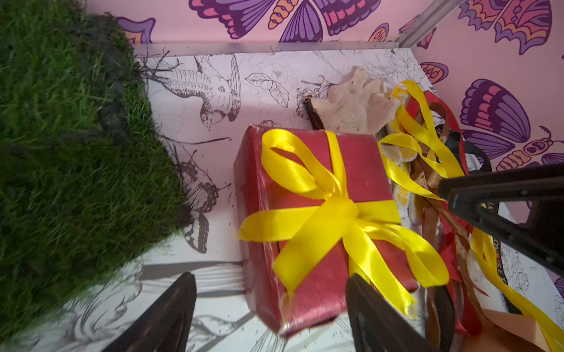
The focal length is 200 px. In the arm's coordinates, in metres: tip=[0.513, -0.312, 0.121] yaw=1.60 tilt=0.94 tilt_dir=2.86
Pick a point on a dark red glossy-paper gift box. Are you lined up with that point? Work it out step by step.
Dark red glossy-paper gift box: at (365, 170)
Spot straight below the gripper: (229, 275)
Error right in the image ≈ 0.101 m
Error up in the image ≈ 0.081 m
Image right, in the arm's axes = (cos(yaw), sin(yaw)) = (cos(1.60), sin(1.60)) = (-0.029, 1.000)
Image up, in the arm's axes = (-sin(yaw), cos(yaw)) = (-1.000, -0.029)
Move = error right × image right + error up × image up = 0.101 × (-0.029, 1.000) + 0.081 × (-1.000, -0.029) = (-0.084, 0.099) m
Goal = tip + move = (0.513, -0.312) + (-0.084, 0.099) = (0.429, -0.213) m
Length of the move = √((-0.084)² + 0.099²) = 0.130 m
Lined up (within 0.02 m)? 0.130 ≥ 0.02, so no
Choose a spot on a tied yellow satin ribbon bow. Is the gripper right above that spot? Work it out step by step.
Tied yellow satin ribbon bow: at (335, 207)
Spot straight below the gripper: (229, 275)
Error right in the image ≈ 0.040 m
Error up in the image ≈ 0.038 m
Image right, in the arm's axes = (cos(yaw), sin(yaw)) = (cos(1.60), sin(1.60)) = (-0.029, 1.000)
Image up, in the arm's axes = (-sin(yaw), cos(yaw)) = (-1.000, -0.029)
Move = error right × image right + error up × image up = 0.040 × (-0.029, 1.000) + 0.038 × (-1.000, -0.029) = (-0.039, 0.039) m
Goal = tip + move = (0.513, -0.312) + (-0.039, 0.039) = (0.474, -0.273) m
Length of the move = √((-0.039)² + 0.039²) = 0.055 m
Lined up (within 0.02 m)? 0.055 ≥ 0.02, so no
